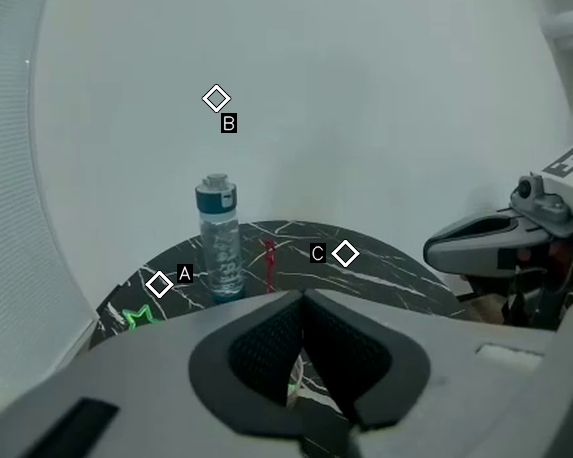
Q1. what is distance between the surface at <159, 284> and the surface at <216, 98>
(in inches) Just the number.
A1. 25.5

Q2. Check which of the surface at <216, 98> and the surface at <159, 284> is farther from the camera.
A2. surface at <216, 98>

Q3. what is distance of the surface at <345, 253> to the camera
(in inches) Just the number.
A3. 22.8

